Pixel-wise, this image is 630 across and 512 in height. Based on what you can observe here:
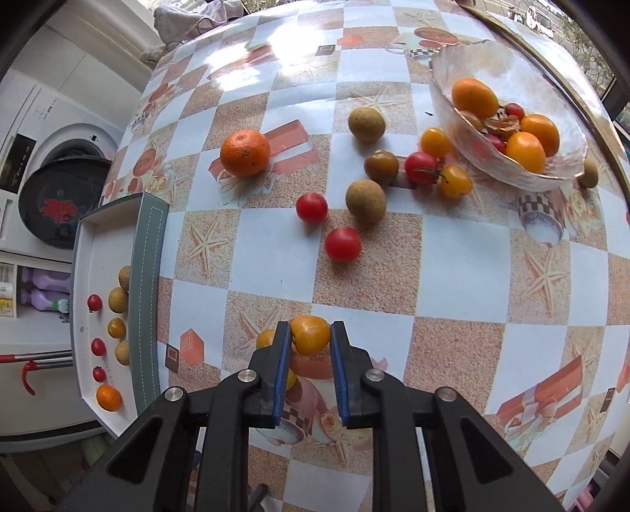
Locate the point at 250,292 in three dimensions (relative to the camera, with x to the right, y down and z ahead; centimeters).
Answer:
(-4.2, 1.6, 17.1)

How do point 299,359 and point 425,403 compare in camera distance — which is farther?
point 299,359

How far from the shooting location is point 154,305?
0.649ft

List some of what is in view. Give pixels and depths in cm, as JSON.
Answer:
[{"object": "yellow tomato", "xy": [310, 333], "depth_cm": 11.6}]

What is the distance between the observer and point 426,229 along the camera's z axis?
0.456ft

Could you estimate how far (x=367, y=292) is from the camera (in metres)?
0.146

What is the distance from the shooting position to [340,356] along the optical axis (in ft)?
0.294

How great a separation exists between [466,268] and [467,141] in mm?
78

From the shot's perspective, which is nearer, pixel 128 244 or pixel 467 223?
pixel 467 223

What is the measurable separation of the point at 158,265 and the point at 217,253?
0.076 metres

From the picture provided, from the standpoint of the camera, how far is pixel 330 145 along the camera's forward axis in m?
0.165

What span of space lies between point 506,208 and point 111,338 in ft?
1.370

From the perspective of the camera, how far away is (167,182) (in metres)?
0.218

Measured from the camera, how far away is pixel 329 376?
0.482 ft

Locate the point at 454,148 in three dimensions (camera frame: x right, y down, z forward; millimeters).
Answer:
(105, -87, 136)

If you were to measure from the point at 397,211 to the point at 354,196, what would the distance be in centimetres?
3.4

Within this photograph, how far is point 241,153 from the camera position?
15.3 cm

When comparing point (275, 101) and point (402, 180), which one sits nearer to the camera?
point (402, 180)
